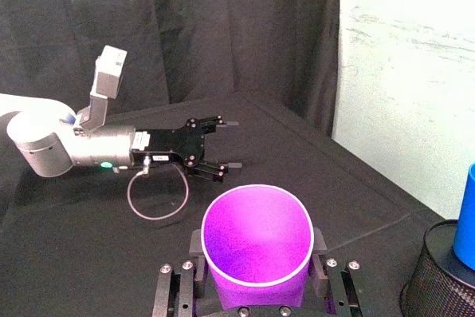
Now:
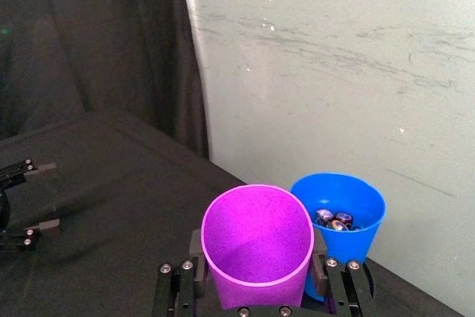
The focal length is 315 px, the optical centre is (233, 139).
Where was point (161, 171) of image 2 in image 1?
[302, 150]
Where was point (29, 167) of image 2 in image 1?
[220, 121]
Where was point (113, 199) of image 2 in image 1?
[262, 164]
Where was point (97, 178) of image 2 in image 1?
[248, 145]
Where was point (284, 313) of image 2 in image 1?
on the gripper
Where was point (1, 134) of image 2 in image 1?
[172, 99]
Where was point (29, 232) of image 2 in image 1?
[222, 168]
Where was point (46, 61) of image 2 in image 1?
[215, 44]
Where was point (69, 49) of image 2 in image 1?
[234, 37]
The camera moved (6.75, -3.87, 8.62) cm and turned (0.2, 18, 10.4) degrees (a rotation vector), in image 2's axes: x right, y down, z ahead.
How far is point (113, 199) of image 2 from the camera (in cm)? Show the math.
In image 1: (262, 164)
Lens distortion: small
With the camera's turn undone = (262, 164) rotated by (-0.2, -18, -10.4) degrees = (167, 169)
Disparity in x = 167 - 113 = 54 px
Pixels from centre = 167 - 233 = -66 px
Depth = (focal length * move right - pixels from centre * move ahead) / disparity = (315 * 6.75 - (-66) * 8.62) / 54 = (2126.25 - (-568.92)) / 54 = 2695.17 / 54 = 49.9 cm
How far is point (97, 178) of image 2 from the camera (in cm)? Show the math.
In image 1: (248, 145)
Lens distortion: small
With the camera's turn undone = (248, 145) rotated by (-0.2, -18, -10.4) degrees = (149, 153)
Disparity in x = 149 - 97 = 52 px
Pixels from centre = 149 - 233 = -84 px
Depth = (focal length * move right - pixels from centre * move ahead) / disparity = (315 * 6.75 - (-84) * 8.62) / 52 = (2126.25 - (-724.08)) / 52 = 2850.33 / 52 = 54.8 cm
